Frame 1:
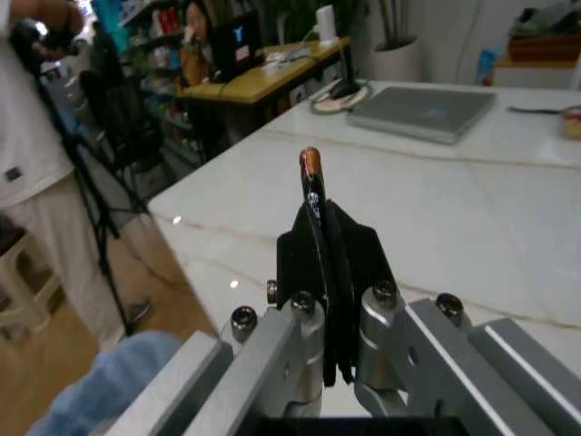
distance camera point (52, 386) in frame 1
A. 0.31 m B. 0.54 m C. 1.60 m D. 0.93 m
C.

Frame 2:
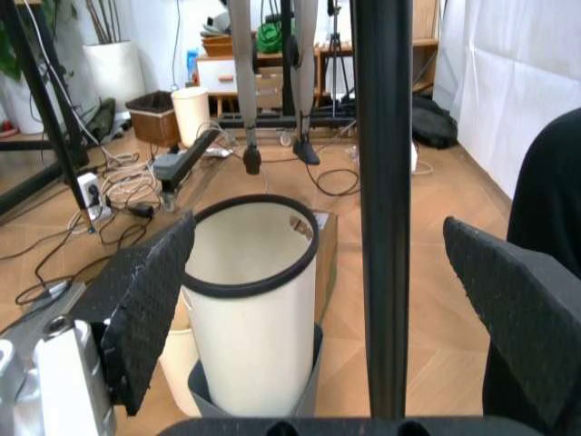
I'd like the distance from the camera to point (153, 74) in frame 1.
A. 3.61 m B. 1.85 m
A.

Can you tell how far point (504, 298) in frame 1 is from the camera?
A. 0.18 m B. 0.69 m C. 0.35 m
C.

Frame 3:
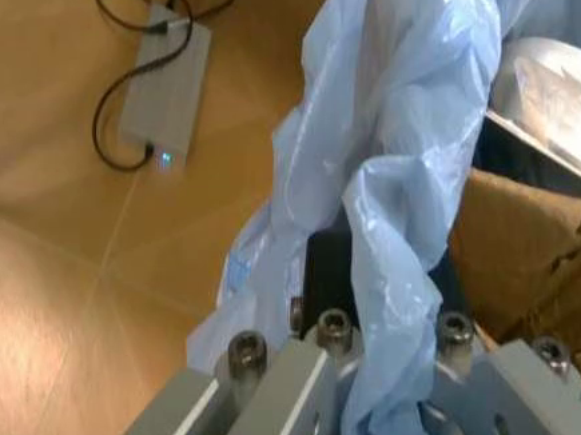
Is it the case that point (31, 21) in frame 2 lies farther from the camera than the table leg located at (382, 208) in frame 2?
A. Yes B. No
A.

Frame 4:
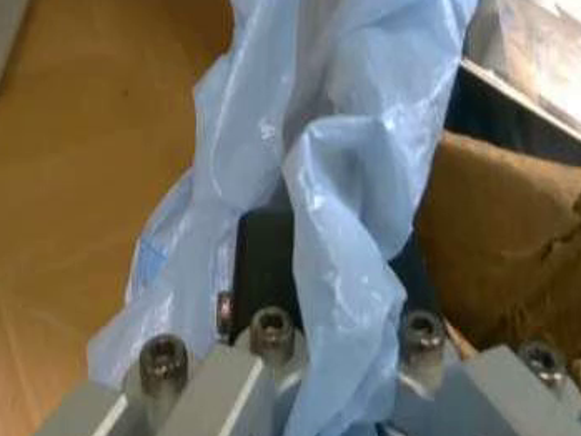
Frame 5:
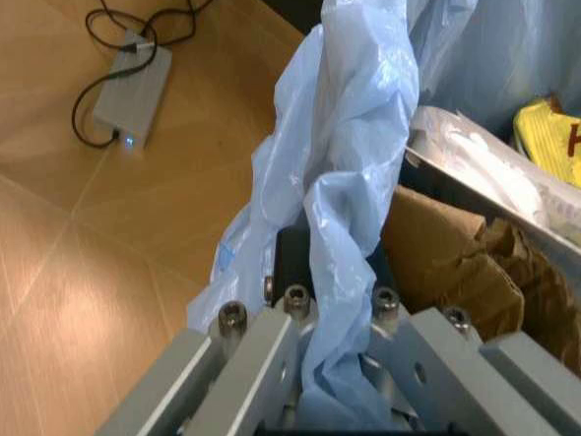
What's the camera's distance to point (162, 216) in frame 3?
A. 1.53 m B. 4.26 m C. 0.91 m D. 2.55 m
C.

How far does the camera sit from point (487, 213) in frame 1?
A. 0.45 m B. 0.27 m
A.

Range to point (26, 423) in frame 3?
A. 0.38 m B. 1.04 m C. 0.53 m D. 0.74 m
D.

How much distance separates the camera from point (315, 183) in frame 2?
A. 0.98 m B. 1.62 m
B.

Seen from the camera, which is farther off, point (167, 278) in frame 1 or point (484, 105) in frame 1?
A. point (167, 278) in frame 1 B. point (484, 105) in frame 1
A.

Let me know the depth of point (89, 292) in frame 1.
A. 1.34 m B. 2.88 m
A.

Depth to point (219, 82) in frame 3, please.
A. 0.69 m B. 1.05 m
B.

